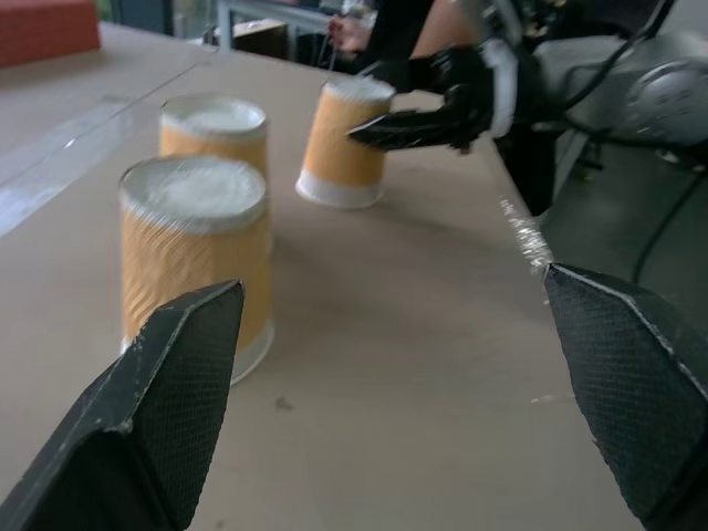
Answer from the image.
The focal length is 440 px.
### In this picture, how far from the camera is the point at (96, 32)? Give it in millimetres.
Approx. 533 millimetres.

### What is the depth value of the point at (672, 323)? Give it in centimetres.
Approx. 7 centimetres.

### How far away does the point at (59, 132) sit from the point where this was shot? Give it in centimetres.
Approx. 35 centimetres.

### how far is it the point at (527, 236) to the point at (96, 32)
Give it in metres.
Approx. 0.56 metres.

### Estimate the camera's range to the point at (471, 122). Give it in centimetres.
Approx. 29 centimetres.

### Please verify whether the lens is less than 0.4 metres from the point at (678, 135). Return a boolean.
True

